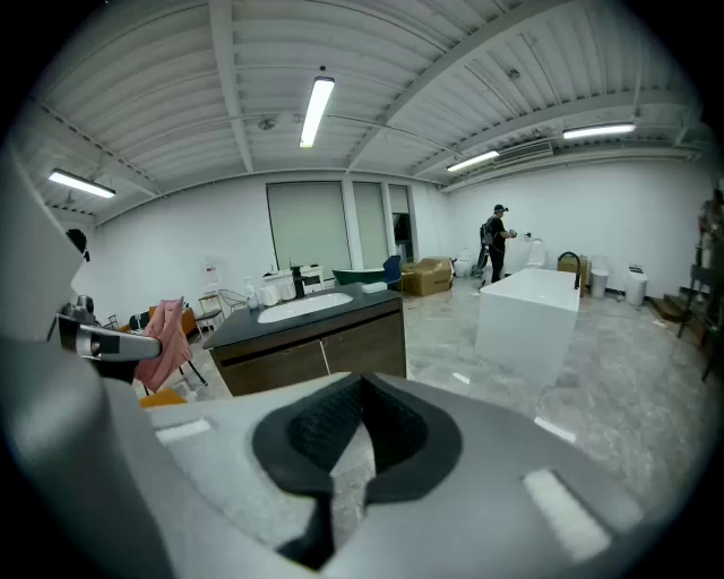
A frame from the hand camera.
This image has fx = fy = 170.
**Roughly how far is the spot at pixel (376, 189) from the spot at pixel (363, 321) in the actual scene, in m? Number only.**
4.08

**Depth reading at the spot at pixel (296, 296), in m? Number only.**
0.95

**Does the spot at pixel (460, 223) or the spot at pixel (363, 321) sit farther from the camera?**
spot at pixel (460, 223)

